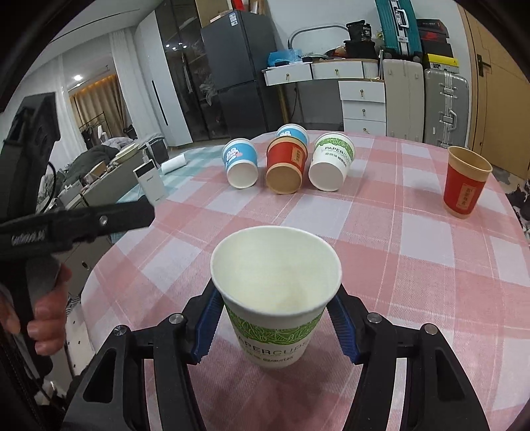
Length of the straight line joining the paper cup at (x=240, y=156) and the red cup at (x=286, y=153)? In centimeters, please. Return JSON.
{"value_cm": 9}
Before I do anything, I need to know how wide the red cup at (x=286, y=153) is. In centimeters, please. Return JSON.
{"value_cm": 6}
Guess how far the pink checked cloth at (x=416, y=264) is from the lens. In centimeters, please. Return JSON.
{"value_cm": 18}
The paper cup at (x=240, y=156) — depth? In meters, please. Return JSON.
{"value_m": 0.34}
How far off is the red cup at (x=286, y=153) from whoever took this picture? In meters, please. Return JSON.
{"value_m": 0.30}
